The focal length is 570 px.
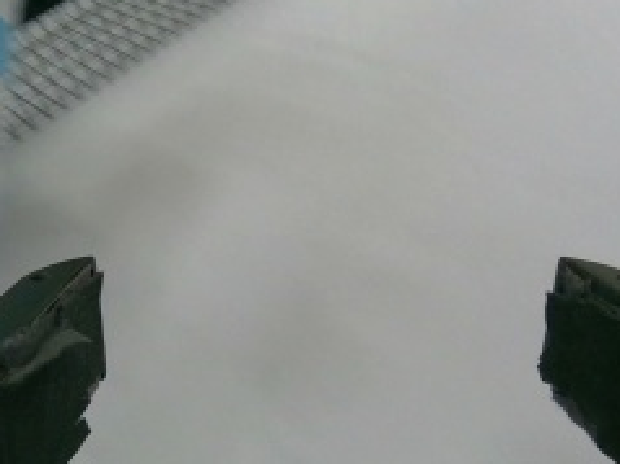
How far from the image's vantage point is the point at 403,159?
0.298 meters

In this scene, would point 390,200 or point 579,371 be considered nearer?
point 579,371

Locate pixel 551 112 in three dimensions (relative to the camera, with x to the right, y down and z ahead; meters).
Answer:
(0.124, -0.062, 0.303)

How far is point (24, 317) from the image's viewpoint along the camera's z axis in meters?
0.073

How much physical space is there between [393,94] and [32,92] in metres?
0.268

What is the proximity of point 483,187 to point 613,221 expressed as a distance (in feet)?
0.185

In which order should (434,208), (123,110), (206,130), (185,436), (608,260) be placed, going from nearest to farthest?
(185,436), (608,260), (434,208), (206,130), (123,110)

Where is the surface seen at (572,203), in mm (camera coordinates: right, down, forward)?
(117, -13, 260)

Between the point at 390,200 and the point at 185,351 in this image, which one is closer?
the point at 185,351

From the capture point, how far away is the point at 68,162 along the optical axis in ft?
1.149

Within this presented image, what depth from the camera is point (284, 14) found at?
422 millimetres

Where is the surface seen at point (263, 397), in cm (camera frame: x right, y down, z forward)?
(-1.9, 6.6, 22.2)

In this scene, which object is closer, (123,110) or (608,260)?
(608,260)

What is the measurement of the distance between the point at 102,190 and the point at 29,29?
25.5 centimetres

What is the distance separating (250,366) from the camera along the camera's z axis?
0.759 feet

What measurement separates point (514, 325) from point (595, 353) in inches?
5.65

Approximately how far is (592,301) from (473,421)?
0.129 meters

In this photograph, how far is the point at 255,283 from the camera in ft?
0.853

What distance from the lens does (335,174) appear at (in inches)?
11.80

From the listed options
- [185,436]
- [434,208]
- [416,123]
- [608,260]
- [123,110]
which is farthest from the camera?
[123,110]

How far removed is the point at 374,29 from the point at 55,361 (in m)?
0.357

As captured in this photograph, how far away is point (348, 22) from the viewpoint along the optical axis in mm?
398

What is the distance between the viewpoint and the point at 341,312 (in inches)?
9.54
